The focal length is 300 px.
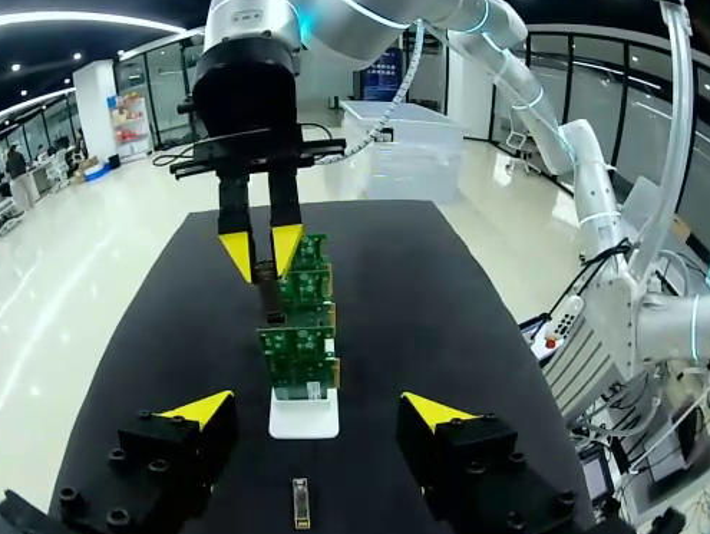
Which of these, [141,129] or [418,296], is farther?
[141,129]

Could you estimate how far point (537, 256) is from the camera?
7.042 ft

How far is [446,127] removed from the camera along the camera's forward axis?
2.25m

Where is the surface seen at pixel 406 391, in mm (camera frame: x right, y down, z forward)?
(68, 156, 358)

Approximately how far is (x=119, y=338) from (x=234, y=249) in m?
0.37

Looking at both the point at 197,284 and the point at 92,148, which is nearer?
the point at 197,284

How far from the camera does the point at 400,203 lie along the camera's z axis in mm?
825

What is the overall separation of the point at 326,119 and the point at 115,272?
4223mm

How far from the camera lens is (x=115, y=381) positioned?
317 mm

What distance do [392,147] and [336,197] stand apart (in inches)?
27.48

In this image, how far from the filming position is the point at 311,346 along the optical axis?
0.831 ft

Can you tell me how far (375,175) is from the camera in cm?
237.6

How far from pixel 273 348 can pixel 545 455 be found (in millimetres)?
355

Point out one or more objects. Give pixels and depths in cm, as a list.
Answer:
- module (301, 503): 23.2 cm

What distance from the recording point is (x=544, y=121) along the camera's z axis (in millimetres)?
562

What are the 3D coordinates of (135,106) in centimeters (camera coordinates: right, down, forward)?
(-401.4, -314.7, 398.8)

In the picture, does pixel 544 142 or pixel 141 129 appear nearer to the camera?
pixel 544 142

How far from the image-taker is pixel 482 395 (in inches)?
13.74
